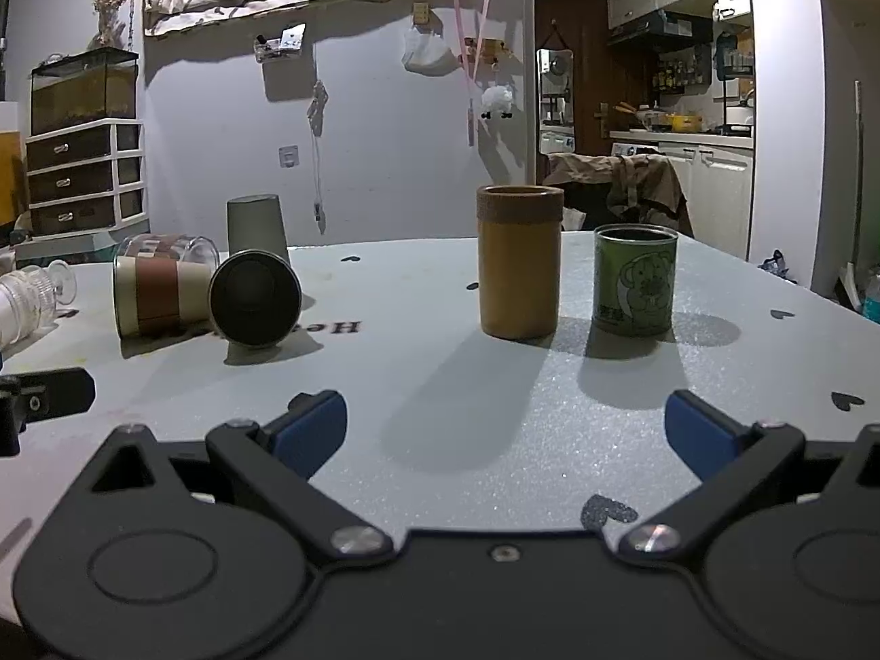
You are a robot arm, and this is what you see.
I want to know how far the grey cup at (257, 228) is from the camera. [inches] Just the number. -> 19.3
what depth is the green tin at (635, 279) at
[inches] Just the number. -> 16.0
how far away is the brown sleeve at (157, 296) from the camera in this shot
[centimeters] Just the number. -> 39.1
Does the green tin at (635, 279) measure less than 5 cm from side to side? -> No.
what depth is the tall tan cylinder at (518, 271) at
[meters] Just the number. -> 0.408
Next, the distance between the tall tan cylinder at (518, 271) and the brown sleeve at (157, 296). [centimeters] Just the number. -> 34.0
